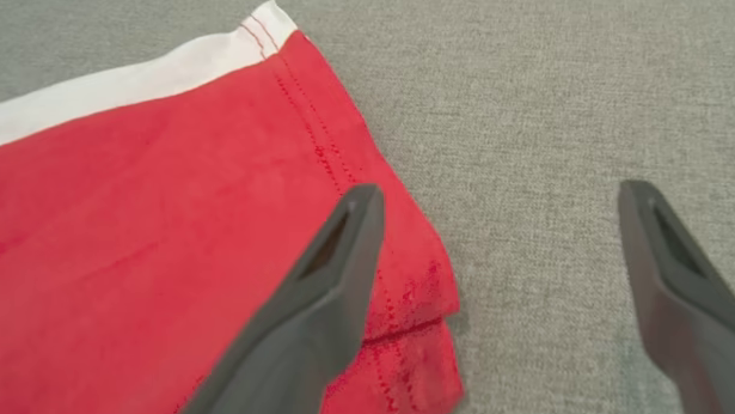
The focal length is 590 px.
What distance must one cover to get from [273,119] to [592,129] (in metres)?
0.108

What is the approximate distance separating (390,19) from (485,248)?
128mm

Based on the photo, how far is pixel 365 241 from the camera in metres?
0.096

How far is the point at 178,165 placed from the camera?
0.202 metres

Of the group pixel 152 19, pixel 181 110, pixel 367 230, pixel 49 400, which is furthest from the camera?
pixel 152 19

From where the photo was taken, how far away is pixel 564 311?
0.503ft

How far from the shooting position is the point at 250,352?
7.8cm

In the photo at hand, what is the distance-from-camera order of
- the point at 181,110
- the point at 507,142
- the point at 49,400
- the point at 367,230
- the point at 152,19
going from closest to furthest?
the point at 367,230, the point at 49,400, the point at 507,142, the point at 181,110, the point at 152,19

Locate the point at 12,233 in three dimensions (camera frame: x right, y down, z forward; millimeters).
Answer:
(-103, 7, 195)

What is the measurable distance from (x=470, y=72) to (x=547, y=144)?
4.8 centimetres

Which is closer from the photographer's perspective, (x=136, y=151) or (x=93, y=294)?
(x=93, y=294)

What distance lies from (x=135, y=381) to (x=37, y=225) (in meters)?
0.068

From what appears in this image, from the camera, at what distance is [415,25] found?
0.812 ft

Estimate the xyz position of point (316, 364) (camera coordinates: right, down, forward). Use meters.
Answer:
(-0.006, 0.021, 0.082)

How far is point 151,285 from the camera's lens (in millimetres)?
175

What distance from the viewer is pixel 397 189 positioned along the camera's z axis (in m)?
0.178

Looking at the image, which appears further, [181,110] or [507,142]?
[181,110]

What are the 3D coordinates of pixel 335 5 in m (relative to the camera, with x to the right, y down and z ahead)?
(-0.015, -0.093, 0.271)

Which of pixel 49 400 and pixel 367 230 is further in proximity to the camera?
pixel 49 400

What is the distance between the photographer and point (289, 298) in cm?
8.6

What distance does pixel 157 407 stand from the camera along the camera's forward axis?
0.149 meters

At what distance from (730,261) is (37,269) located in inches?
7.62

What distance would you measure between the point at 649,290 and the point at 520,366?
0.071 m
